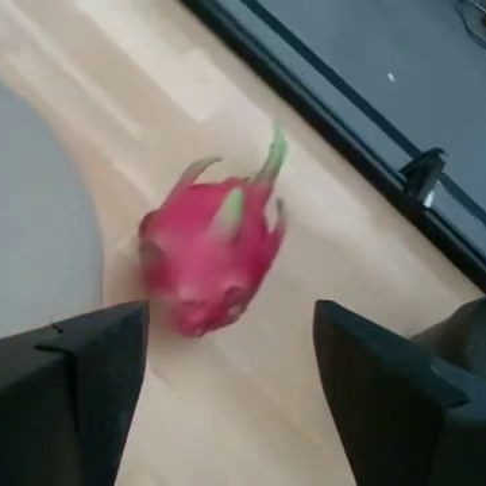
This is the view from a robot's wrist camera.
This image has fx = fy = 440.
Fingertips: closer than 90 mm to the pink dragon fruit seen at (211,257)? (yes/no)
No.

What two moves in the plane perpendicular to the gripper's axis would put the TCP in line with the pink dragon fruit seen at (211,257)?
1 mm to the left and 45 mm down.

